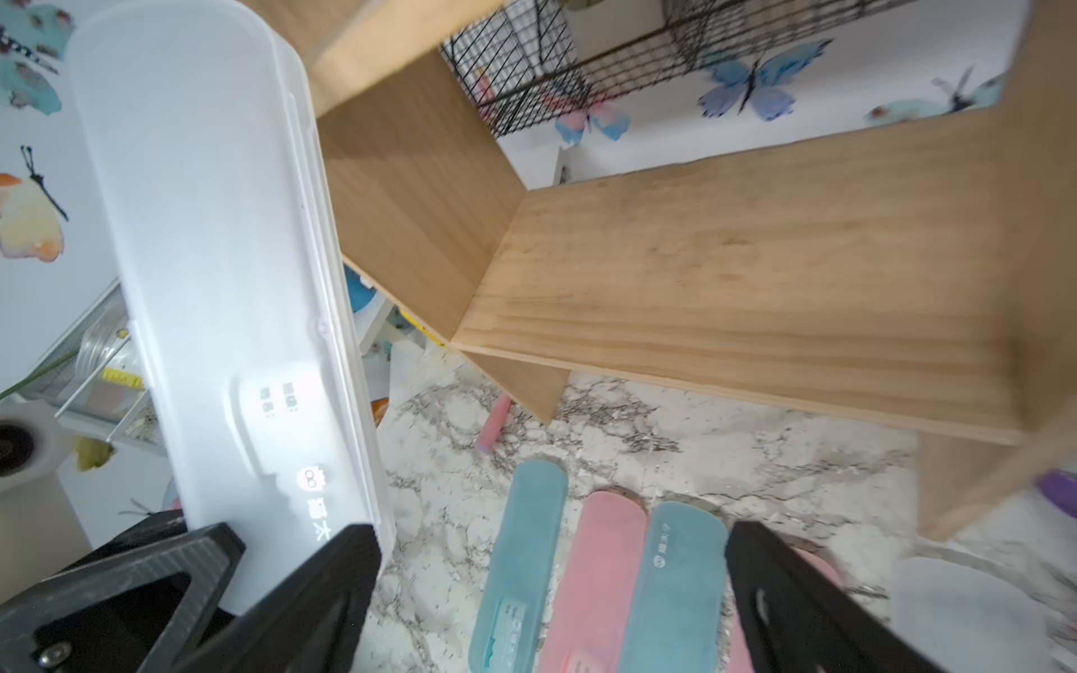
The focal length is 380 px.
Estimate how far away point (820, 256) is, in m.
0.242
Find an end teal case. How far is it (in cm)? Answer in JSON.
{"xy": [521, 559], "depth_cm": 45.2}
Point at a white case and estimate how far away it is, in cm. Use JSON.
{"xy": [188, 82], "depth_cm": 13.1}
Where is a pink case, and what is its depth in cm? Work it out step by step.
Pixel: (592, 601)
Edge pixels: (561, 579), (632, 595)
Apparent size = √((632 - 561)² + (595 - 579)²) = 73 px
True size ≈ 7.8 cm
Depth = focal length × true size / apparent size = 380 × 7.8 / 73 = 40.6 cm
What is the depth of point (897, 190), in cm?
23.9
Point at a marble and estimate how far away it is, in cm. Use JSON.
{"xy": [817, 475], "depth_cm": 35.6}
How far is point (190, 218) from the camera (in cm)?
13.6
